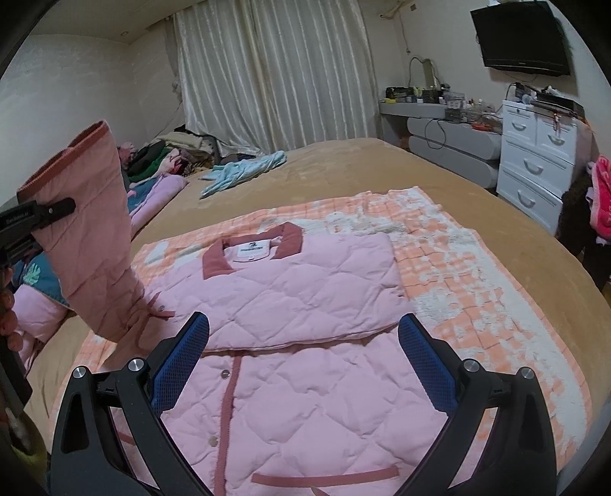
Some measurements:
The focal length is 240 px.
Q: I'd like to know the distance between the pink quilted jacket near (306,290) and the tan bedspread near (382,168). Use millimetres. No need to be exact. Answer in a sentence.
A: Between the pink quilted jacket near (306,290) and the tan bedspread near (382,168), the distance is 743 mm.
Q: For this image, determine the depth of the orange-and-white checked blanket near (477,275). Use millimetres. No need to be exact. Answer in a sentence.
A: The orange-and-white checked blanket near (477,275) appears at a camera distance of 333 mm.
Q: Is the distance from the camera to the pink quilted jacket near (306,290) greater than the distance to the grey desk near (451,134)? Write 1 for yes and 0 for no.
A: 0
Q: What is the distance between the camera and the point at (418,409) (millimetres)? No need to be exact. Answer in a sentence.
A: The camera is separated from the point at (418,409) by 179 mm.
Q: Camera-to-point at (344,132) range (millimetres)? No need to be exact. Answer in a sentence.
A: The distance from the camera to the point at (344,132) is 2490 mm.
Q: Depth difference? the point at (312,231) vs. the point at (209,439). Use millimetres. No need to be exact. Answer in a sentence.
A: The depth of the point at (312,231) exceeds that of the point at (209,439) by 381 mm.
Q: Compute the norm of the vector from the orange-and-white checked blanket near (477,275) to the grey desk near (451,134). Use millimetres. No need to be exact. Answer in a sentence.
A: A straight line from the orange-and-white checked blanket near (477,275) to the grey desk near (451,134) would be 1528 mm long.
